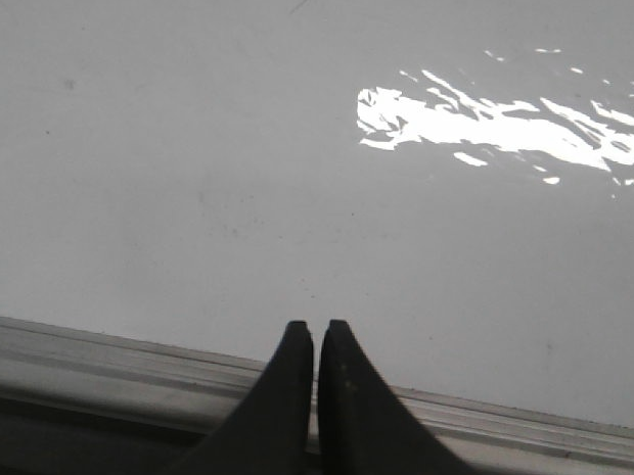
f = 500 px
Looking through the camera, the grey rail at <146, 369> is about 164 millimeters away.
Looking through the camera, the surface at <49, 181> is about 174 millimeters away.
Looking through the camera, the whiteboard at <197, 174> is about 175 millimeters away.
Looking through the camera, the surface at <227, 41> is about 182 millimeters away.
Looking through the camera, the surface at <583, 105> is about 179 millimeters away.
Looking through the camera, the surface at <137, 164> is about 175 millimeters away.
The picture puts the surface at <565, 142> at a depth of 178 millimeters.
